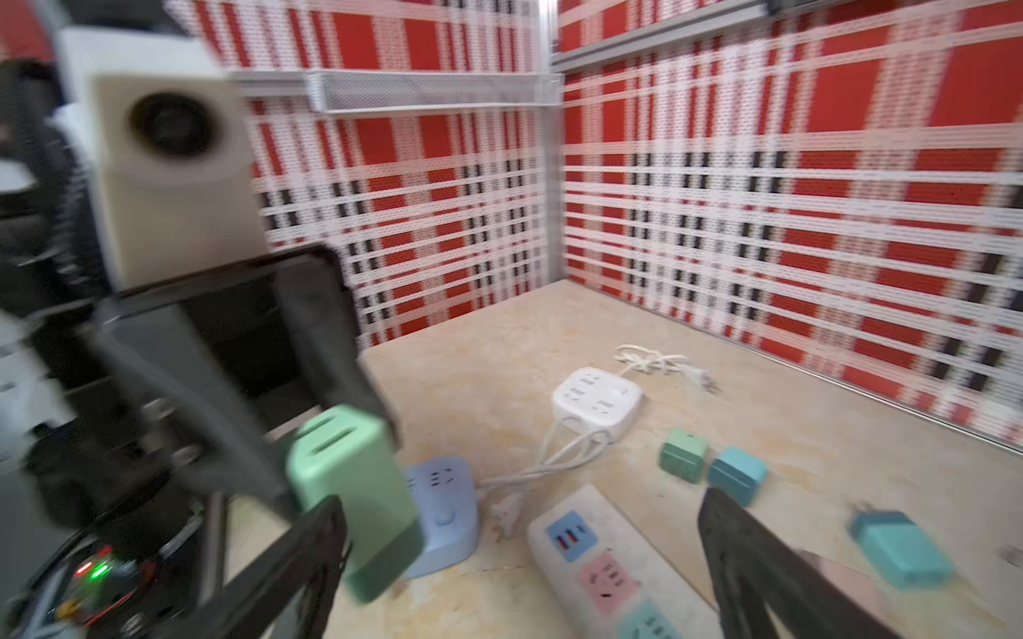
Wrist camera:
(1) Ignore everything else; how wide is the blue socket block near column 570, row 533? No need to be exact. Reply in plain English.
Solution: That'd be about 3cm.
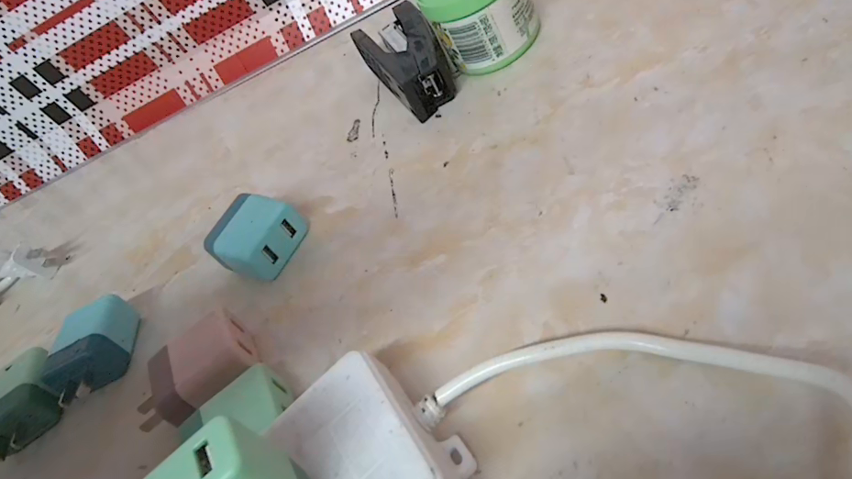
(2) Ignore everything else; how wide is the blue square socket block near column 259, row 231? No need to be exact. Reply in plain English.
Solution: That'd be about 5cm.
